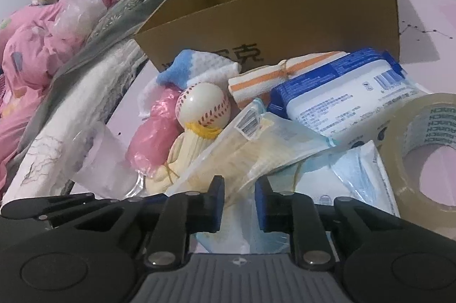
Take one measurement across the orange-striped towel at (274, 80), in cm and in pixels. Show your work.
True span ≈ 12.2 cm
Edge pixels: (233, 97), (347, 53)
Span in the image = √((347 - 233)² + (97 - 53)²) = 122 px
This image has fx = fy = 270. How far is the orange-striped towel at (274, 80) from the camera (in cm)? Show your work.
Depth = focal length · true span / span in the image = 270 · 12.2 / 122 = 27.0 cm
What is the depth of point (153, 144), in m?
0.272
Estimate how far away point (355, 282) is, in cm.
4.5
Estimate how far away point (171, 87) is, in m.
0.323
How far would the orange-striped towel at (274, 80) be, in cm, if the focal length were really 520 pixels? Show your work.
Depth = focal length · true span / span in the image = 520 · 12.2 / 122 = 52.0 cm
